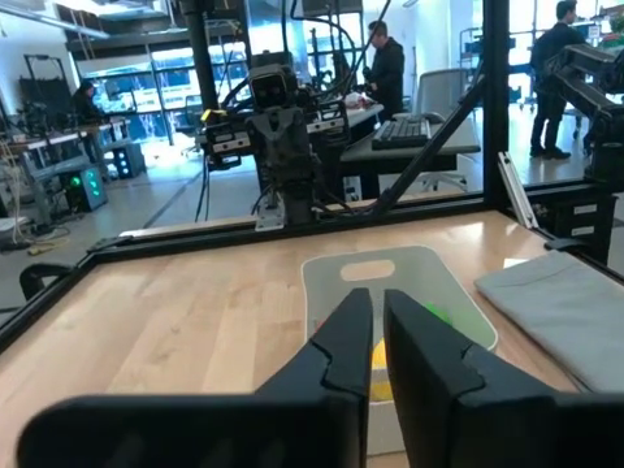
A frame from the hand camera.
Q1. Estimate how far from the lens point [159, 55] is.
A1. I'd say 474 centimetres.

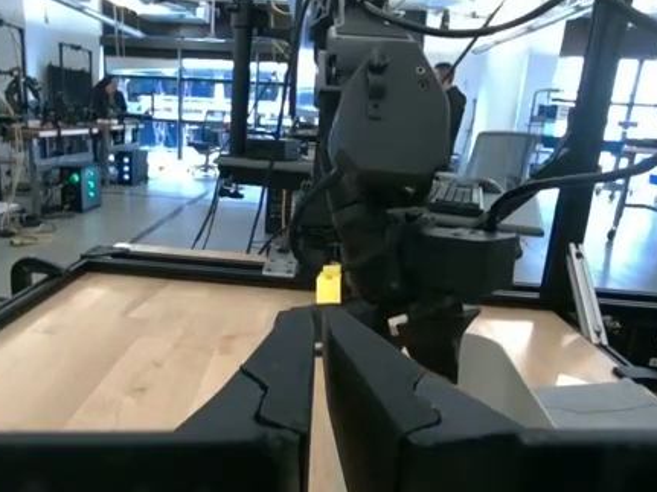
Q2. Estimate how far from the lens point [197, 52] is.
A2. I'd say 493 centimetres.

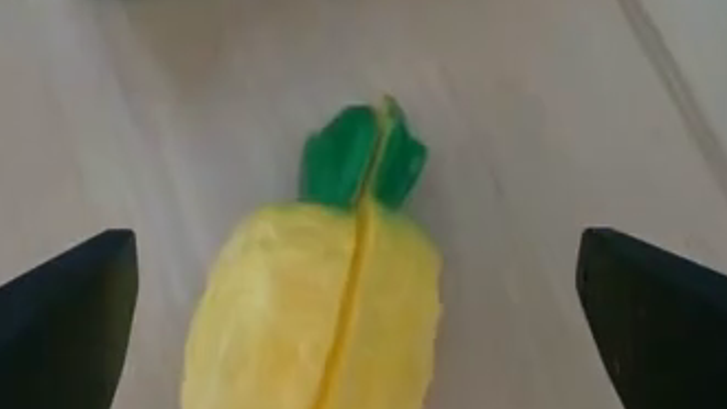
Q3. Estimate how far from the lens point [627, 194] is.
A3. I'd say 18 centimetres.

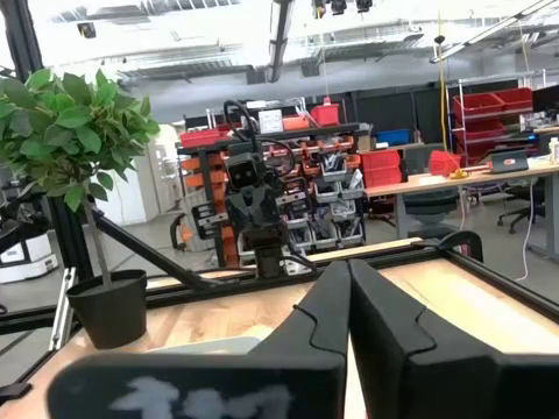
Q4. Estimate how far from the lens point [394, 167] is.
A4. I'd say 275 centimetres.

